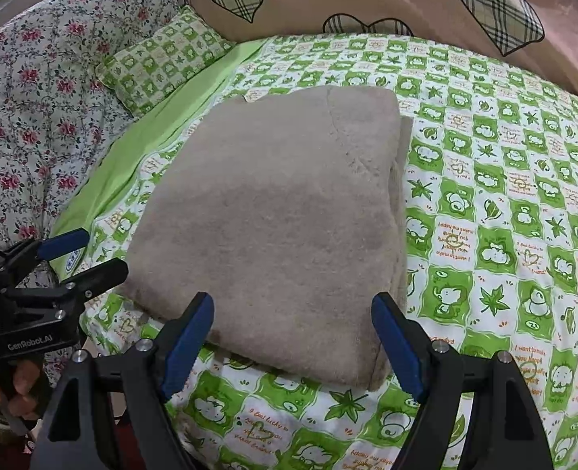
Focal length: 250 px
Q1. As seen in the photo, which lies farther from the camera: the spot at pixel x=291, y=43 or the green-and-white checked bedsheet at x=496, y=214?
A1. The spot at pixel x=291, y=43.

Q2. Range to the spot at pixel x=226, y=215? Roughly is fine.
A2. 18 cm.

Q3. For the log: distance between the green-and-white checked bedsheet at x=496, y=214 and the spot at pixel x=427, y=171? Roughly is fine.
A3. 8 cm.

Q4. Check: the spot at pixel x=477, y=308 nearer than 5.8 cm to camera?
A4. No.

